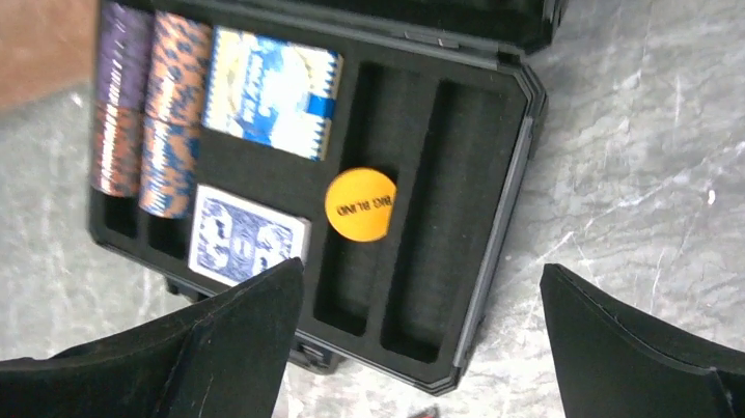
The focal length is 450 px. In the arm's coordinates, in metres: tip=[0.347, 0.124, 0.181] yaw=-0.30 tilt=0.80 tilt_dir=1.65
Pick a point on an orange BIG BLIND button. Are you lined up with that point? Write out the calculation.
Orange BIG BLIND button: at (360, 194)
Where the gripper would land, going straight down: (501, 219)
Offset right in the image ≈ -0.091 m
Offset up in the image ≈ 0.011 m
Image right, in the arm's axes = (cos(yaw), sin(yaw)) = (cos(-0.30), sin(-0.30)) = (0.955, -0.296)
Image up, in the arm's axes = (-sin(yaw), cos(yaw)) = (0.296, 0.955)
Move = offset right × image right + offset up × image up = -0.091 × (0.955, -0.296) + 0.011 × (0.296, 0.955) = (-0.084, 0.037) m
Target = tip + move = (0.347, 0.124) + (-0.084, 0.037) = (0.263, 0.161) m
Length of the move = √((-0.084)² + 0.037²) = 0.092 m
Lined up (within 0.02 m)? 0.092 ≥ 0.02, so no
